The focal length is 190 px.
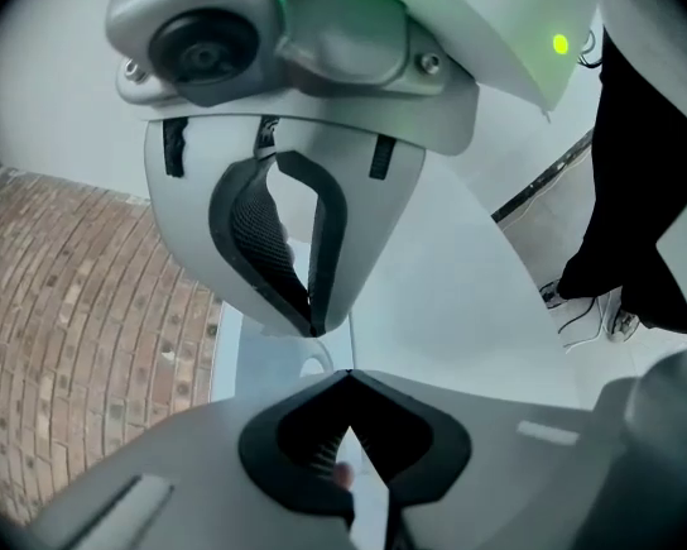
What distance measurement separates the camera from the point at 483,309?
193 mm

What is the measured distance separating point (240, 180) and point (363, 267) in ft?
0.226

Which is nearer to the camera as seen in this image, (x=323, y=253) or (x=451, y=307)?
(x=323, y=253)

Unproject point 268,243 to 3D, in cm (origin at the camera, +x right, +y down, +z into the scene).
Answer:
(-4.4, -1.9, 10.8)

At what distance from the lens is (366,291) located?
38.4cm

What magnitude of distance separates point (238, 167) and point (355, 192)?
0.049 meters

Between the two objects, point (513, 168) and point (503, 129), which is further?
point (513, 168)

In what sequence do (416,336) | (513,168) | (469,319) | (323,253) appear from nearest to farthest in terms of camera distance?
(323,253) → (469,319) → (416,336) → (513,168)

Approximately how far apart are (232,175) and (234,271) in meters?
0.044

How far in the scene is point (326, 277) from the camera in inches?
3.85

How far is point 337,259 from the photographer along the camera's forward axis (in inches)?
3.68

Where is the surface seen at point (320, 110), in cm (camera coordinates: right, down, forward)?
(-0.9, -5.6, 5.4)

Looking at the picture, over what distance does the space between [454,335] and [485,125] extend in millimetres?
660

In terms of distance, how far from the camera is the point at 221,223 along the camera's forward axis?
7.6 cm

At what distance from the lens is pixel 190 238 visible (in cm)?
7.5

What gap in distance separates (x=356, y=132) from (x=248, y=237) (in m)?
0.072

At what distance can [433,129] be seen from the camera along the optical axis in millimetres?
61

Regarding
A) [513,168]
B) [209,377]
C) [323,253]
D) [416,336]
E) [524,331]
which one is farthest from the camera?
[513,168]

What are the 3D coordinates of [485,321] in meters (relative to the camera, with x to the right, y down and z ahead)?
(0.166, 0.054, 0.186)

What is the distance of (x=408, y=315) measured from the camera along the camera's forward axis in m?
0.287

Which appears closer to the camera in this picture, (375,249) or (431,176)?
(375,249)

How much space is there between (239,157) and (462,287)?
0.261 meters

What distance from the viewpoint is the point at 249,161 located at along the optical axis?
67mm
